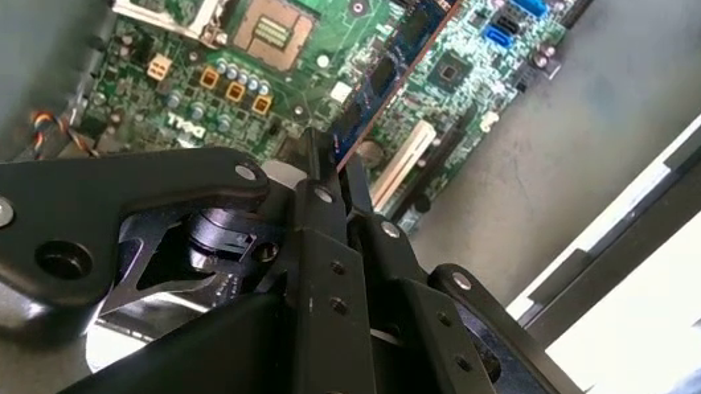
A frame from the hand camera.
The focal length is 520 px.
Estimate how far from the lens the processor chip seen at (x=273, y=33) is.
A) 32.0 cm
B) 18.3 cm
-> A
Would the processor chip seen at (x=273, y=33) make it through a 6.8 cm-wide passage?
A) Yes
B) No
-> A
